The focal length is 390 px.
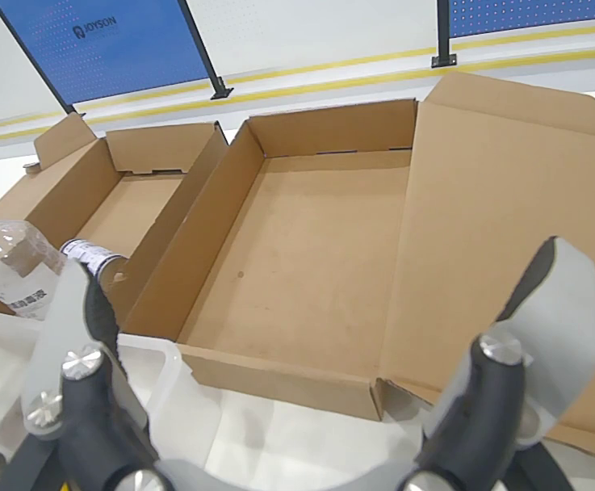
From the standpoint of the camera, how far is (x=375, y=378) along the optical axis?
0.233 metres

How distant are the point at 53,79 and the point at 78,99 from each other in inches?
9.06

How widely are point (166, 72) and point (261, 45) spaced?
78.9 centimetres

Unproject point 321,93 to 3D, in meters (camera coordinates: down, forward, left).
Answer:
(-0.907, 2.303, -0.151)

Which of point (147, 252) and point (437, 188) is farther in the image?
point (147, 252)

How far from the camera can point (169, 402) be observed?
9.25 inches

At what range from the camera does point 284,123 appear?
0.484 m

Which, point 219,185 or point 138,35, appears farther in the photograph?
point 138,35

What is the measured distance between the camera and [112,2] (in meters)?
2.411

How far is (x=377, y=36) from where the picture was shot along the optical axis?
2215 millimetres

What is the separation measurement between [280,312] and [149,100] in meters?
3.086

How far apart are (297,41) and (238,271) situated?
2.331 metres

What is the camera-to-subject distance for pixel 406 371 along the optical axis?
0.768 feet

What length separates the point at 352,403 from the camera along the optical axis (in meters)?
0.264

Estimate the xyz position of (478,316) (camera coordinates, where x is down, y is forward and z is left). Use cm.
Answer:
(4.6, 25.4, -11.9)

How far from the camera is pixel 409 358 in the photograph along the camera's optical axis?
238mm

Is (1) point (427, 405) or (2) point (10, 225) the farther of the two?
(2) point (10, 225)
